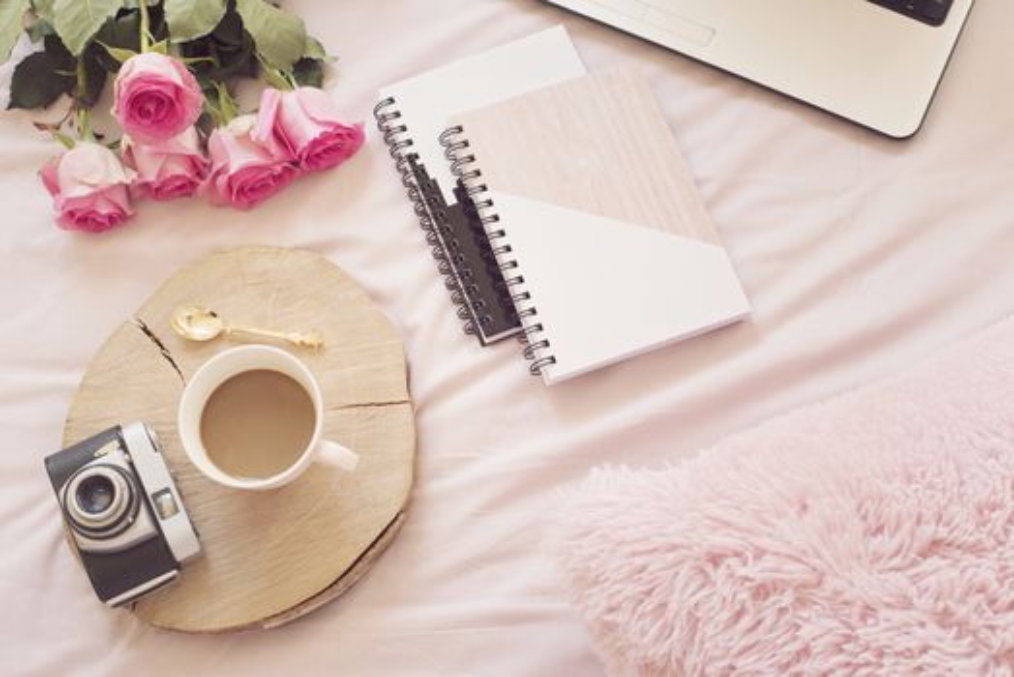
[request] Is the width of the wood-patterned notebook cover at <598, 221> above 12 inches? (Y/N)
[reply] N
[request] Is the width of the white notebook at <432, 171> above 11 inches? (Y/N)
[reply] N
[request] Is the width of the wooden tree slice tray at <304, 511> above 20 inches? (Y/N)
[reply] N
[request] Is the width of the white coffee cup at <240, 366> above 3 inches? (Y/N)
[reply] Y
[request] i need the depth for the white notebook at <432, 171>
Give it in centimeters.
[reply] 120.5 centimeters
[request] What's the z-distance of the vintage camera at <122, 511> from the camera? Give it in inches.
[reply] 41.6 inches
